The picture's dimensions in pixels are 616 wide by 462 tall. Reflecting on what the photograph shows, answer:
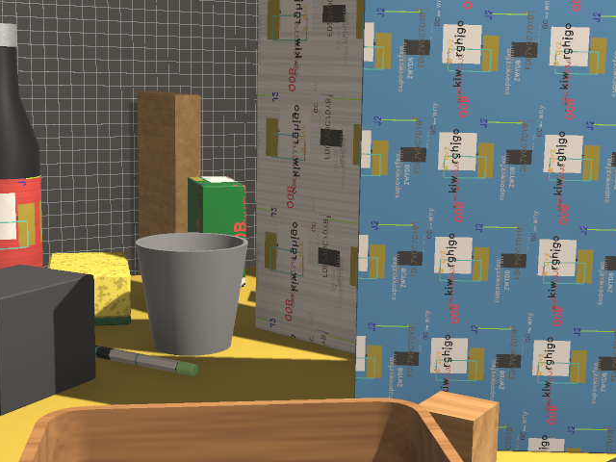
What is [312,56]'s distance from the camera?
716 mm

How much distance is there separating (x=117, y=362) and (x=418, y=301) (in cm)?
25.7

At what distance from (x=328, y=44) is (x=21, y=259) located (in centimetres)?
29.0

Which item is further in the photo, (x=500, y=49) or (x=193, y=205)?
(x=193, y=205)

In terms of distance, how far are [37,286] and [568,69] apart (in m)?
0.334

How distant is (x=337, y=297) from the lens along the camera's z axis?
2.375 ft

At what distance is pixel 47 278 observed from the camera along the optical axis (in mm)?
629

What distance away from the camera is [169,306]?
700 mm

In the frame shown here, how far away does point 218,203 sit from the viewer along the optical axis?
914 mm

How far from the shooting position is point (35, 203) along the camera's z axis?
782 millimetres

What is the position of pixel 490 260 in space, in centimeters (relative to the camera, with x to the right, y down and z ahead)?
(9.6, 1.5, 52.1)

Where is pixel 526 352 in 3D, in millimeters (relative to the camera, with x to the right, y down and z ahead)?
(117, 65, 528)

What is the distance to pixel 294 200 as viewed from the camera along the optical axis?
74.3 cm

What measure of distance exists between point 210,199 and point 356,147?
249 millimetres

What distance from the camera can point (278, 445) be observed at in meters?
0.475

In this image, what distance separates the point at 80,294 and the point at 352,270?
0.630ft

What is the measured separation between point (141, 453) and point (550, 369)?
8.59 inches

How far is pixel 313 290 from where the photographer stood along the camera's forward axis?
740 mm

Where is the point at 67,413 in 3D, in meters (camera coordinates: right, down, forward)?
(-0.109, 0.083, 0.458)
